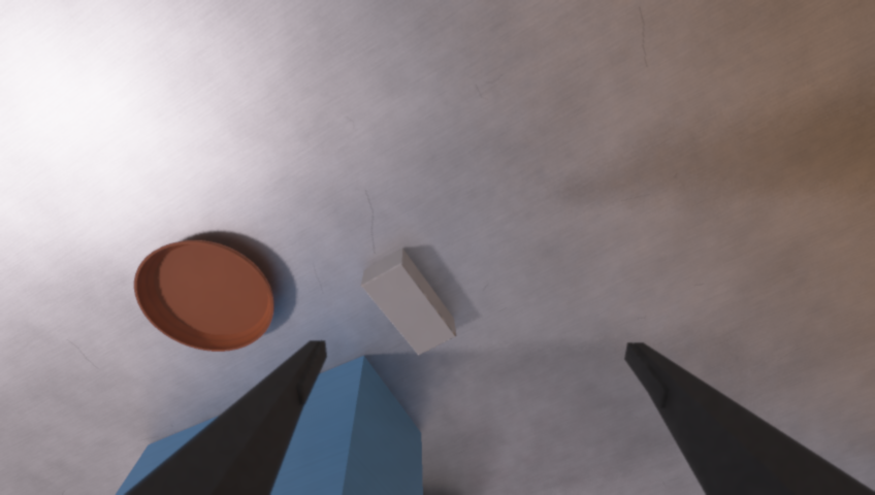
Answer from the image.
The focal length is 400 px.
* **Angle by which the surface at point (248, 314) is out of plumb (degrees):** 90°
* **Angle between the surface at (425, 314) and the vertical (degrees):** 90°
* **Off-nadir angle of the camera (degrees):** 27°
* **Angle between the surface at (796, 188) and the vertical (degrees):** 90°
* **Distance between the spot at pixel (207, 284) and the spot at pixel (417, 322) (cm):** 12.4cm
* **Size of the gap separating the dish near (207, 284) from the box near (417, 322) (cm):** 5.3cm
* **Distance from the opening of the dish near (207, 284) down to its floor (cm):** 0.9cm
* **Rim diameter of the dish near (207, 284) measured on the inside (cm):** 7.2cm
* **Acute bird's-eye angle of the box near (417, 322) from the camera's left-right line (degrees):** 59°
